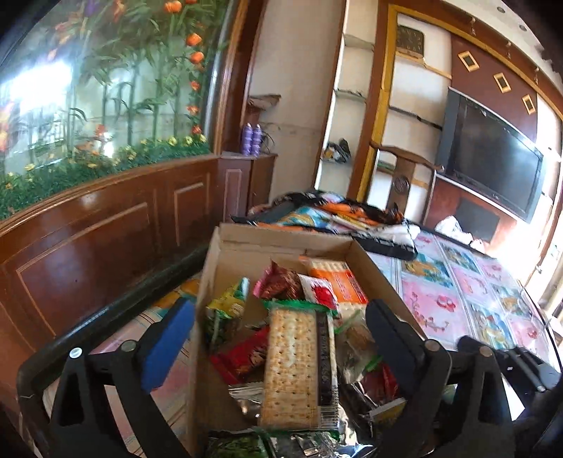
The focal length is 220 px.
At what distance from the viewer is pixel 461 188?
1.21 m

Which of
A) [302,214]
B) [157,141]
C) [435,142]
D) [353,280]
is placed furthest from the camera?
[435,142]

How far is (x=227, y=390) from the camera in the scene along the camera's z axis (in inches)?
5.21

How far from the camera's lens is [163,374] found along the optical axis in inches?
2.61

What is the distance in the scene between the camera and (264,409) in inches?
3.66

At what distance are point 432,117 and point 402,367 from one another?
176.0cm

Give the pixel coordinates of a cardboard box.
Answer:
[210,282]

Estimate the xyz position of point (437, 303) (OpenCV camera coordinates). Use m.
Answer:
(0.254, 0.106, 0.269)

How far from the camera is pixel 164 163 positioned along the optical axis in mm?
881

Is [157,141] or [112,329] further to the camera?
[157,141]

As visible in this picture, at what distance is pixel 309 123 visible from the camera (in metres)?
1.51

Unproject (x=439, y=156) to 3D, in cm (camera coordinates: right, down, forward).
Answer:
(109.3, -55.1, 111.8)

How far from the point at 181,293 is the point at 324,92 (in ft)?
5.56

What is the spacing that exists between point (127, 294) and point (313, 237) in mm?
253

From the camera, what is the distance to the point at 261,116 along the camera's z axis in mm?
1597

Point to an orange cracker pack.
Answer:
(334, 278)

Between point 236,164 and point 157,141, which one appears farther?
point 236,164

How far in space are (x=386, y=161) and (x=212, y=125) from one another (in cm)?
122.4

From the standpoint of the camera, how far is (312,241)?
308mm
